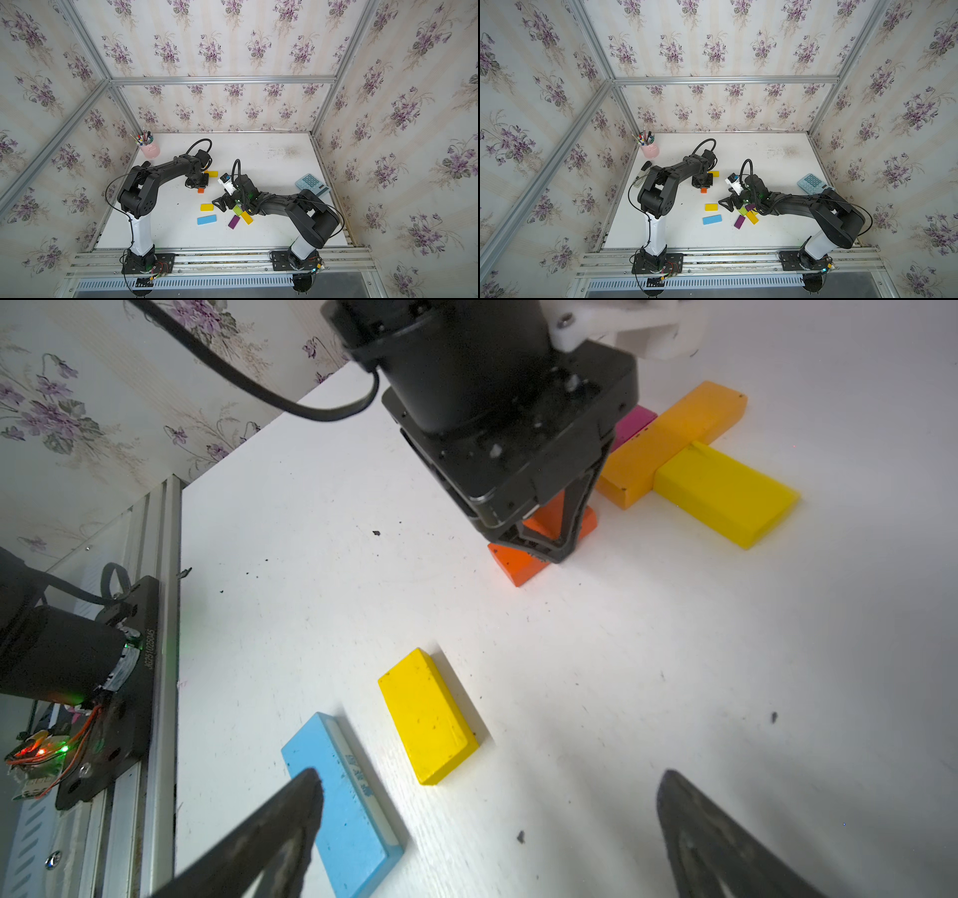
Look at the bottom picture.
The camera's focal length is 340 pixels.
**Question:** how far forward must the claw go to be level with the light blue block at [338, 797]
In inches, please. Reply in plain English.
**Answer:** Along where the gripper points, the separation between its tips and the light blue block at [338, 797] is 1.8 in.

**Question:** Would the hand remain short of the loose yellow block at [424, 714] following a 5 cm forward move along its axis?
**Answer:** yes

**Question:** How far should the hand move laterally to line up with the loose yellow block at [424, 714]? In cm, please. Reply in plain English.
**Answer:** The lateral offset of the loose yellow block at [424, 714] from the gripper fingertips is 3.0 cm left.

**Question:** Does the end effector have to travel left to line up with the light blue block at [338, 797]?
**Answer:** yes

